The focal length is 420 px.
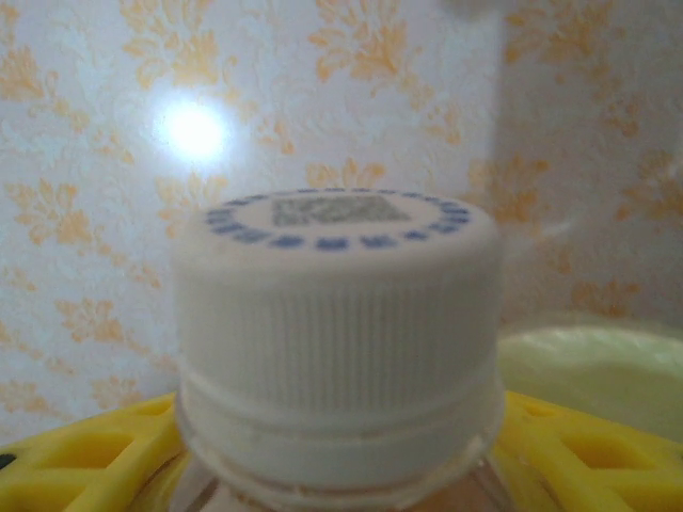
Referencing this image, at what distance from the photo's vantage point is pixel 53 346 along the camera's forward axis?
1.106 feet

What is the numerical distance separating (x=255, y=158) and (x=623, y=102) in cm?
19.9

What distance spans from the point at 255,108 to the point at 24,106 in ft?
0.417

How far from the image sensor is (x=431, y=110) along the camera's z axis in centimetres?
22.0

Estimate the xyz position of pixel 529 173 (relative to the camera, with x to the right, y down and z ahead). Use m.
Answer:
(0.106, -0.046, 0.239)

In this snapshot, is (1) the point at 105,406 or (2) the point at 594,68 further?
(1) the point at 105,406

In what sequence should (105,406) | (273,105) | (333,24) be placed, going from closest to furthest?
(333,24)
(273,105)
(105,406)

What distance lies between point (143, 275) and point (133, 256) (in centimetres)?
1.7

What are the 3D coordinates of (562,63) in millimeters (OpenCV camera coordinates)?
(107, -94, 205)

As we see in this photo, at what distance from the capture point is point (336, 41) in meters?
0.202

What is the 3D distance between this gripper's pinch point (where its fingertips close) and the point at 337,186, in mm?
171

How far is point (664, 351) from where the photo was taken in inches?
7.04

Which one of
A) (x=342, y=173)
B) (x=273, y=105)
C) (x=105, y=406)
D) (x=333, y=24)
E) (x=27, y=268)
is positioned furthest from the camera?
(x=105, y=406)

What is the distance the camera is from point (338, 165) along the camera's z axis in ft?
0.788

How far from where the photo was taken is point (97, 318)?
318mm

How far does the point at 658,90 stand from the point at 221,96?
22.5 cm

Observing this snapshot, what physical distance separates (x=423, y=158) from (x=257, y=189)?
0.099 metres

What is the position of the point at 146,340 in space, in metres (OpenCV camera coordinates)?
(-0.159, 0.070, 0.331)

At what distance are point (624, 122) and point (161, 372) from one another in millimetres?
375

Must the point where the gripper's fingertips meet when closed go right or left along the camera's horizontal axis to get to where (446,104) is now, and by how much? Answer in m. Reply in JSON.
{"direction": "right", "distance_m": 0.052}

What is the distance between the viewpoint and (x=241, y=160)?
240mm

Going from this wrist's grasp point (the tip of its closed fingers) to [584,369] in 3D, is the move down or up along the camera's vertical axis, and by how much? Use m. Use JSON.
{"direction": "down", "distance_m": 0.028}

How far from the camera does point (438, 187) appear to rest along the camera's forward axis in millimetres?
246

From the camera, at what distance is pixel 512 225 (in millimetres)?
259

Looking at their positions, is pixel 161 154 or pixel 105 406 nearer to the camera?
pixel 161 154

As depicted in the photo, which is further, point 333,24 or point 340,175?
point 340,175

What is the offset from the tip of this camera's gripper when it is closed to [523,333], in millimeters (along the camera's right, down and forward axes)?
(98, 10, 137)
